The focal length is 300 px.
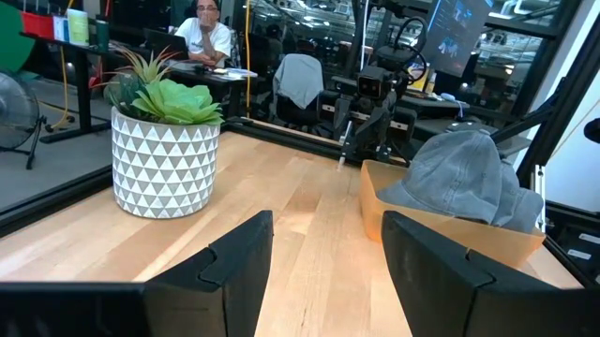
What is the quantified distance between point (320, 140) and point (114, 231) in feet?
1.944

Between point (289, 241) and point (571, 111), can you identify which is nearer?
point (289, 241)

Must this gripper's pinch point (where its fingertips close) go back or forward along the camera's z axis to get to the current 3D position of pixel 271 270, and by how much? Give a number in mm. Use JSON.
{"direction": "forward", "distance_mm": 243}

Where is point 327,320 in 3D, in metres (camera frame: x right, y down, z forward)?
(0.025, 0.149, 0.301)

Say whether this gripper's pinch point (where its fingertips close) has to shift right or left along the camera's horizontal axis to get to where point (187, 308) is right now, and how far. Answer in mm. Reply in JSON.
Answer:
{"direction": "left", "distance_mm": 27}

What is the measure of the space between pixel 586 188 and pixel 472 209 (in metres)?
3.156

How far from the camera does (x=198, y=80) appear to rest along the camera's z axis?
2.115 m

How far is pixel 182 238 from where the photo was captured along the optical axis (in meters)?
0.371

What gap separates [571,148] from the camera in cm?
259.7

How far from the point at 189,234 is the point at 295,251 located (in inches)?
5.35

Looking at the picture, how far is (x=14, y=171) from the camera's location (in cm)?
200.5

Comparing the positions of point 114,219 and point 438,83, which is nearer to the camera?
point 114,219

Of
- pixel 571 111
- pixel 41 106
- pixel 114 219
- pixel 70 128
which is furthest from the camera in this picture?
pixel 41 106

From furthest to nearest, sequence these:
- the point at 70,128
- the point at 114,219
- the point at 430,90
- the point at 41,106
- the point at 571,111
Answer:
the point at 41,106 > the point at 70,128 > the point at 430,90 > the point at 571,111 > the point at 114,219

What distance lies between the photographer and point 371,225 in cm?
45.7

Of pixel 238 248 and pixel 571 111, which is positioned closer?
pixel 238 248

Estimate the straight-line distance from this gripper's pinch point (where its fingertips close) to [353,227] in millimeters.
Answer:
383

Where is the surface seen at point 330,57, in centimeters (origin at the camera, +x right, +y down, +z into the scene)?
(32.6, -134.8, 357.6)

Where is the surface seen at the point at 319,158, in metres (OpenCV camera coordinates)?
(0.041, -0.032, 0.756)

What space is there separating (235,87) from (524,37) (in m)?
3.415

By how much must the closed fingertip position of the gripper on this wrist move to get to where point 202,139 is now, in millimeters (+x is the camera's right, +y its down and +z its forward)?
(-136, -60, 273)

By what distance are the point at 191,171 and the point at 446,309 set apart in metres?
0.368

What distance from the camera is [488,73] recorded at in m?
3.632

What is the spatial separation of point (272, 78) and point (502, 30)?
275.2 cm

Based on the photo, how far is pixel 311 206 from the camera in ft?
1.701

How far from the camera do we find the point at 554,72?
131.87 inches

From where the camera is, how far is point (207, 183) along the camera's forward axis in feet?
1.387
